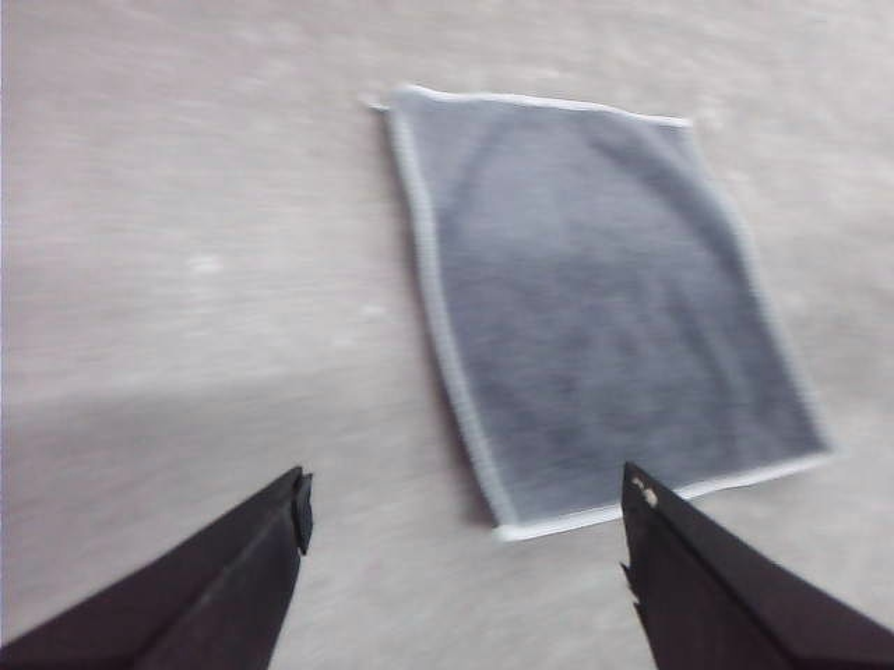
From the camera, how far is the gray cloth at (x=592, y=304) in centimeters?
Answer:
From the viewpoint of this photo, the gray cloth at (x=592, y=304) is 36.0 centimetres away.
